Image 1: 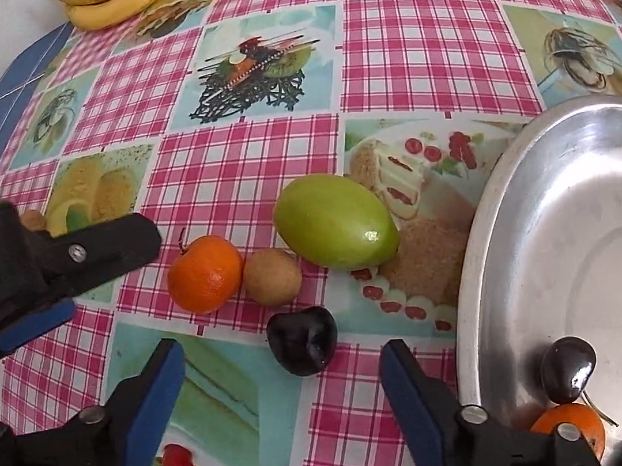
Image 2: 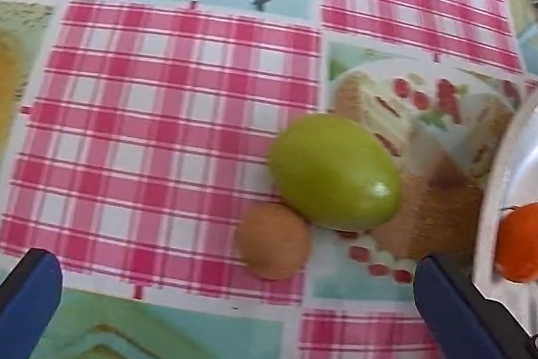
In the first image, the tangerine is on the left.
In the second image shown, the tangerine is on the right.
